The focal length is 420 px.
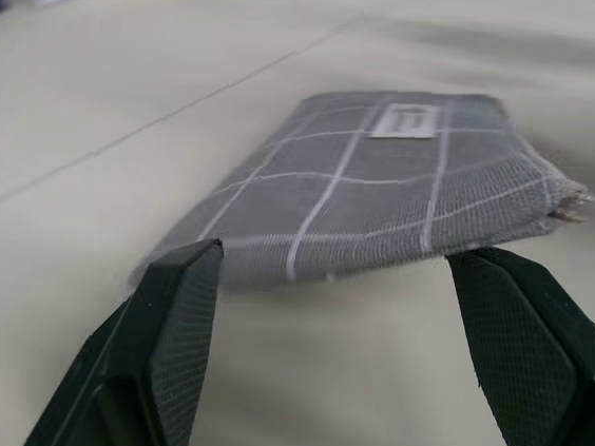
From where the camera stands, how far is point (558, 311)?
6.6 cm

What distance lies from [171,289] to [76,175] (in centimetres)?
19.6

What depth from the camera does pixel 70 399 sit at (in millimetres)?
57

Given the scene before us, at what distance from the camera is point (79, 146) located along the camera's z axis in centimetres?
25.7

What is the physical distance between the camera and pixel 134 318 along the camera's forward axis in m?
0.07

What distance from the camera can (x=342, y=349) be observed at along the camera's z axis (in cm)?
13.1

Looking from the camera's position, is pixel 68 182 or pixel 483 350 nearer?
pixel 483 350

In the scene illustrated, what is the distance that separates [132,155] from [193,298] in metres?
0.20

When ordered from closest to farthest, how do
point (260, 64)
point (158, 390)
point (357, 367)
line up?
point (158, 390) → point (357, 367) → point (260, 64)

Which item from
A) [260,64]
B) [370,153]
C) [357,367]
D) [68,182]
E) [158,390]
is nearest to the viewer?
[158,390]

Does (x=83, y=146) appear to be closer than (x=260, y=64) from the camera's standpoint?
Yes

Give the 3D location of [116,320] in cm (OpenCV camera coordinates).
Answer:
(-2.9, 1.6, 6.7)

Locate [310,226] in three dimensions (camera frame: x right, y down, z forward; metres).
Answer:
(0.004, 0.001, 0.122)

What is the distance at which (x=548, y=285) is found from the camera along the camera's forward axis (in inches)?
2.82

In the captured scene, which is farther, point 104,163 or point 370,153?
point 104,163

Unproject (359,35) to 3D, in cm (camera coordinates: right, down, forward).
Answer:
(6.0, -18.3, 40.4)

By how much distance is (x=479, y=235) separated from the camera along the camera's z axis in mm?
89

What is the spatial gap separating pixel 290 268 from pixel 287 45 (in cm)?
32.4

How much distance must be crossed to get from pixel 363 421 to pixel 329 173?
9.2 centimetres

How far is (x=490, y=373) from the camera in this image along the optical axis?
0.265 ft

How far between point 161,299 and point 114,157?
20.4 centimetres

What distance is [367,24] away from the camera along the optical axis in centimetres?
42.8

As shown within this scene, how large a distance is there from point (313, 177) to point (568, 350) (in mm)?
119
